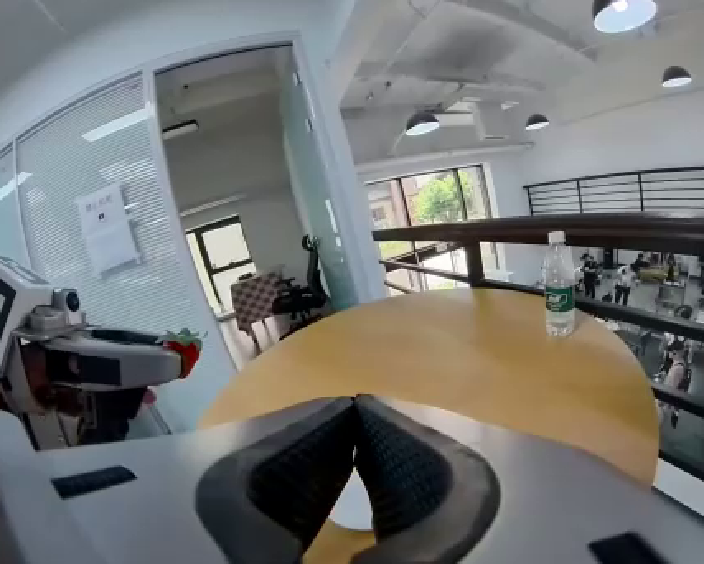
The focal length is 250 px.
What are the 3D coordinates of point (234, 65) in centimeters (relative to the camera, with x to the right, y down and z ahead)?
(-146.5, -264.7, 230.7)

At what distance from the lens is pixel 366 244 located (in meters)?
1.515

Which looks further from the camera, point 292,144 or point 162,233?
point 292,144

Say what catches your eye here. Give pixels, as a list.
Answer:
- black railing (691, 230)

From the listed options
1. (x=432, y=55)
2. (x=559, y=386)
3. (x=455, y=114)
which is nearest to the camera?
(x=559, y=386)

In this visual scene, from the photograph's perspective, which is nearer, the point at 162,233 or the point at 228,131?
the point at 162,233

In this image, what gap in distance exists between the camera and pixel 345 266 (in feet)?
5.355

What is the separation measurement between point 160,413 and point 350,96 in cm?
465.9

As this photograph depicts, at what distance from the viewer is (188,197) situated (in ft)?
11.357

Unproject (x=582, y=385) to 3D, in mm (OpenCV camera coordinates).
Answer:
(389, 180, 314)

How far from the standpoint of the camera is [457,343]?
572 mm

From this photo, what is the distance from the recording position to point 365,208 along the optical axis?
1476mm

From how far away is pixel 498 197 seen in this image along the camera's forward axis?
17.908ft

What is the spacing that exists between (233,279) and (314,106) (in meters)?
3.724

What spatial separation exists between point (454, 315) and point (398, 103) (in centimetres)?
484.8

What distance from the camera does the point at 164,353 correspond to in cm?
15.6

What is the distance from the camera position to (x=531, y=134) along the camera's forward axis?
15.467 feet

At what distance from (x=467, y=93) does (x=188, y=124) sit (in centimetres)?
395.1
